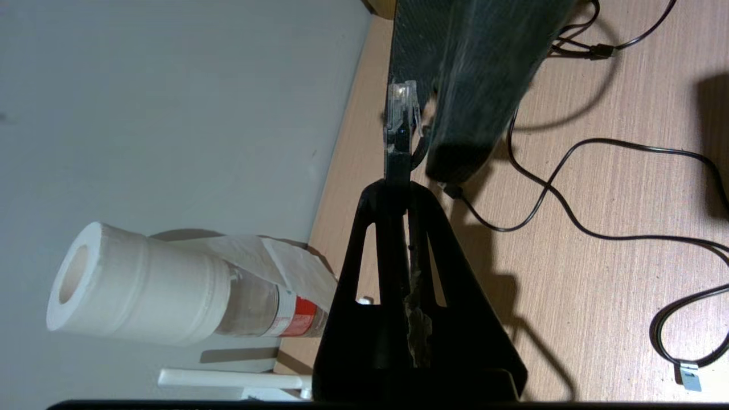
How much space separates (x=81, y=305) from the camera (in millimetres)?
239

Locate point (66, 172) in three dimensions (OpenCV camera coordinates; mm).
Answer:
(-250, -31, 313)

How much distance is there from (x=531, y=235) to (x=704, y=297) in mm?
136

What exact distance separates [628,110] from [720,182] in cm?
9.8

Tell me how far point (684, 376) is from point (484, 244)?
186 mm

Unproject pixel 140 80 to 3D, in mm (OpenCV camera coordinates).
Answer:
(-211, -122, 351)

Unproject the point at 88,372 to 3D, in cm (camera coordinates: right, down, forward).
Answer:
(-24.8, 14.7, 33.5)

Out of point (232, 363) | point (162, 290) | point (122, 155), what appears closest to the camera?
point (162, 290)

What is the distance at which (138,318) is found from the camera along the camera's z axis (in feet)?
0.86

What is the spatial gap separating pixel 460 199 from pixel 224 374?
31.5 centimetres

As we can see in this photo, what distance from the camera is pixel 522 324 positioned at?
353mm

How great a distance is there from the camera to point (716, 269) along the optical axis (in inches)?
11.27

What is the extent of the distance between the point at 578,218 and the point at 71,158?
457 millimetres

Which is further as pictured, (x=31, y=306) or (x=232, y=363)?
(x=232, y=363)

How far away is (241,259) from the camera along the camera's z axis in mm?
364

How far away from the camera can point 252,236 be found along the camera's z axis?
451mm

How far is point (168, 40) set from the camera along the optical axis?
36.7 centimetres

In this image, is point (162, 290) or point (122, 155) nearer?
point (162, 290)

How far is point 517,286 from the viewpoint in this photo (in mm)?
366

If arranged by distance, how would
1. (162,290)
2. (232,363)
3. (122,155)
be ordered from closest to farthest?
(162,290) → (122,155) → (232,363)

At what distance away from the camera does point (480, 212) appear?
0.41 m

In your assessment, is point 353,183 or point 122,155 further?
point 353,183

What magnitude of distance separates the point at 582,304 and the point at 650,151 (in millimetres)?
152
